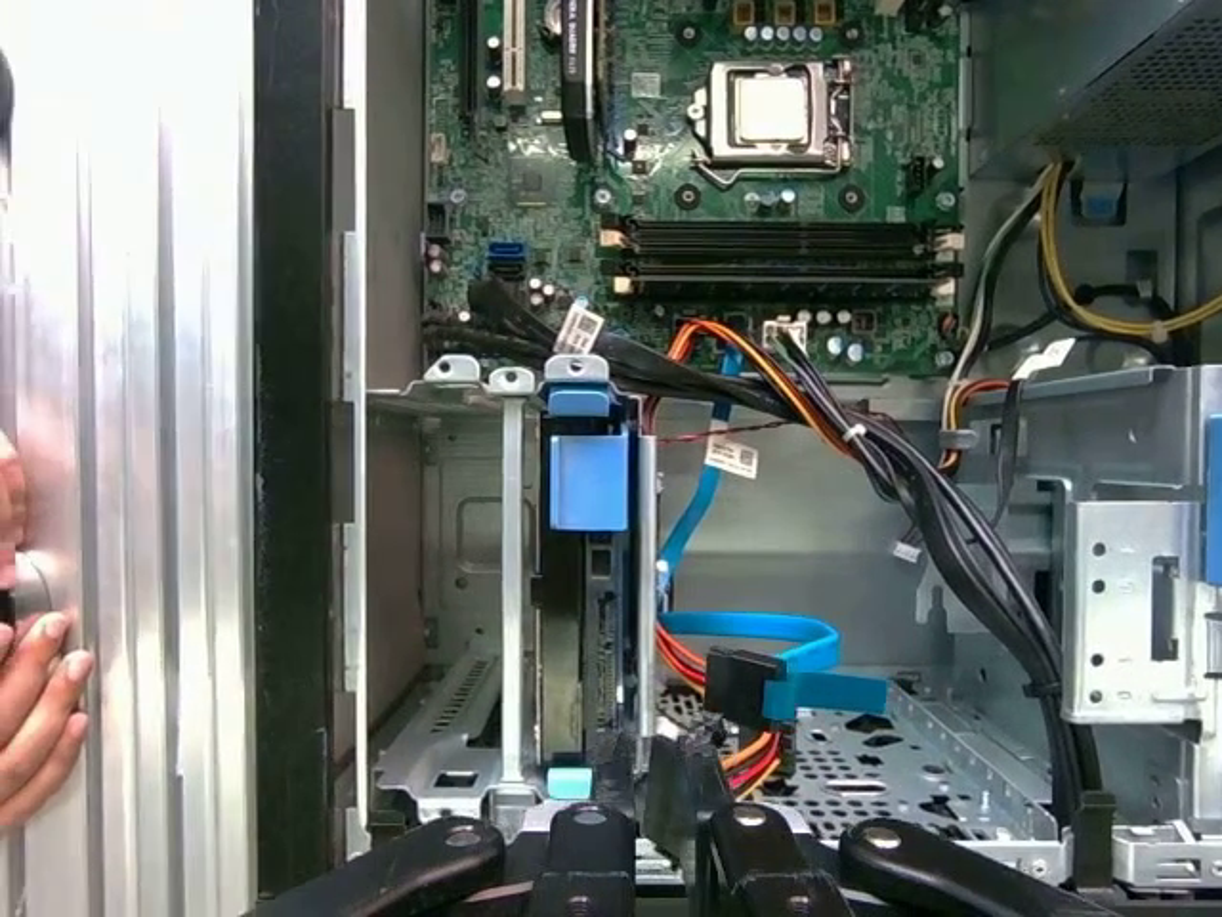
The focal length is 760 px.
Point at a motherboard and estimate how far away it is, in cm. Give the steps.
Pixel: (739, 163)
Endpoints: (428, 188), (959, 188)
Apparent size = 959 - 428 = 531 px
True size ≈ 24.3 cm
Depth = focal length × true size / apparent size = 760 × 24.3 / 531 = 34.8 cm
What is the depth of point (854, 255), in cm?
34.0
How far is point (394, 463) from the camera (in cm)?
30.9
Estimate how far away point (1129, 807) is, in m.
0.229
